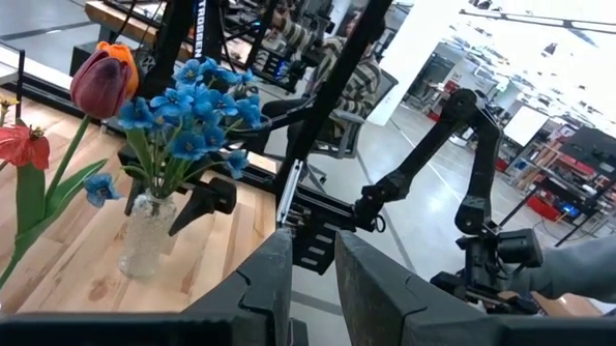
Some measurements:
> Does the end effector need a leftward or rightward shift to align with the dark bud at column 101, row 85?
left
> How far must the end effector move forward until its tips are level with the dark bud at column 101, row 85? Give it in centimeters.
15.7 cm
